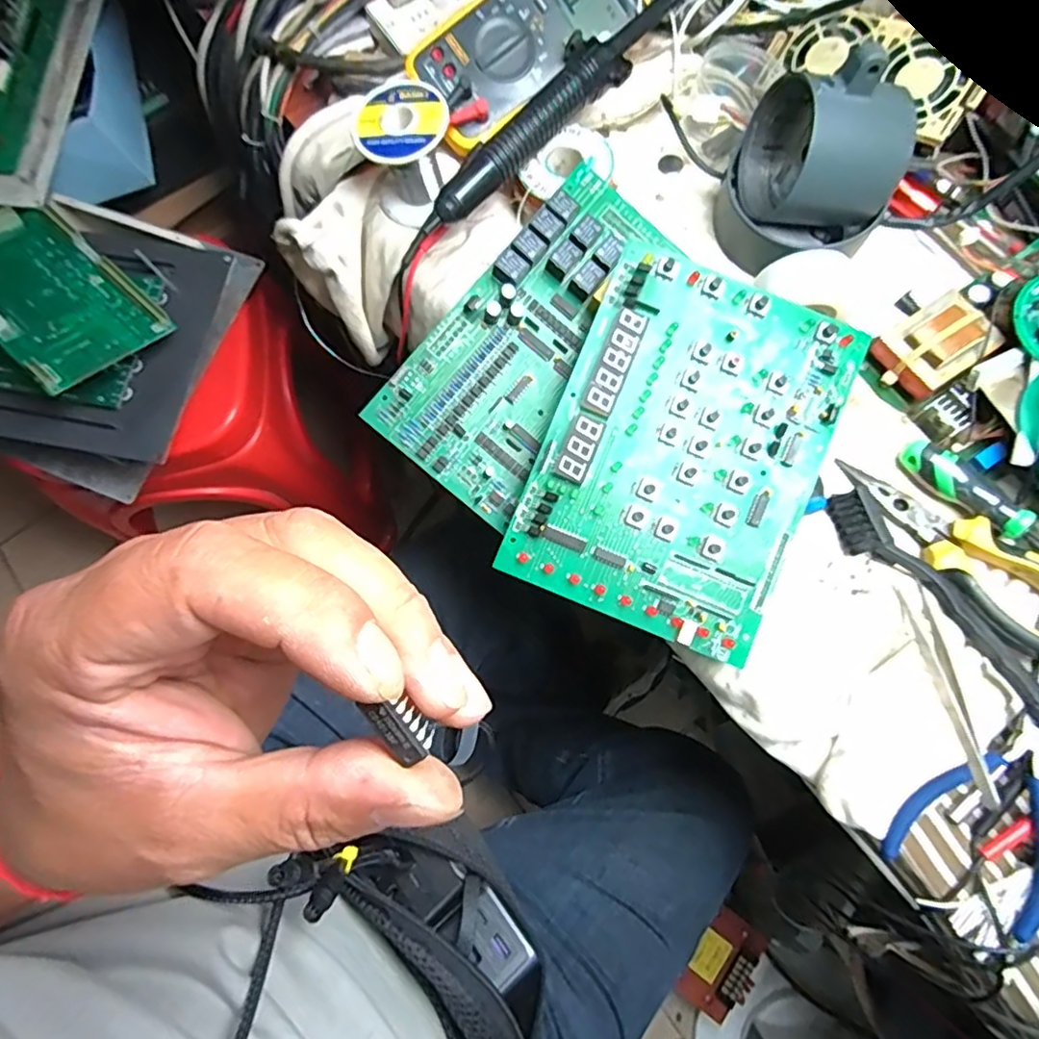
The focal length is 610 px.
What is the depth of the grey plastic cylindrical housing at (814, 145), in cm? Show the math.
Opposite edges: (873, 42), (755, 276)
Real size ≈ 16.9 cm
Size in pixels = √((873 - 755)² + (276 - 42)²) = 262 px
Depth = focal length · real size / size in pixels = 610 · 16.9 / 262 = 39.3 cm
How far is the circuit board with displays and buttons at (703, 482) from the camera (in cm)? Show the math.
Opposite edges: (752, 284), (616, 620)
Real size ≈ 21.5 cm
Size in pixels = √((752 - 616)² + (620 - 284)²) = 362 px
Depth = focal length · real size / size in pixels = 610 · 21.5 / 362 = 36.2 cm
